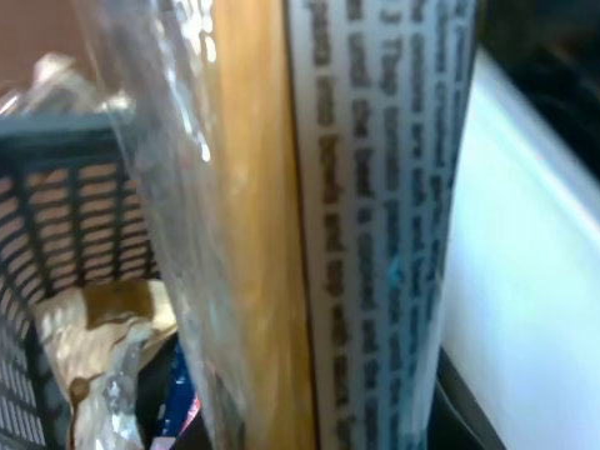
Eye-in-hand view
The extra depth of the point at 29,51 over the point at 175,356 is 284 millimetres.
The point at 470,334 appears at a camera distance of 477 millimetres.
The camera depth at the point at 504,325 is 434 millimetres.
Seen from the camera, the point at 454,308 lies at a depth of 493 millimetres.
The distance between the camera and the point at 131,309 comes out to 451 millimetres.
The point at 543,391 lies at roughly 408 millimetres from the camera.
